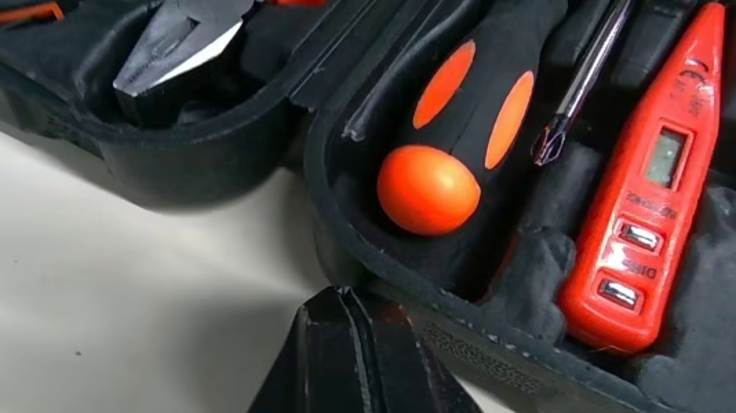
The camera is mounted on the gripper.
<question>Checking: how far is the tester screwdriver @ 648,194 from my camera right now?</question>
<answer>Around 10.5 centimeters.</answer>
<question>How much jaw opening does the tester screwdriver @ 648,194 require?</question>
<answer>Roughly 1.8 centimeters.</answer>
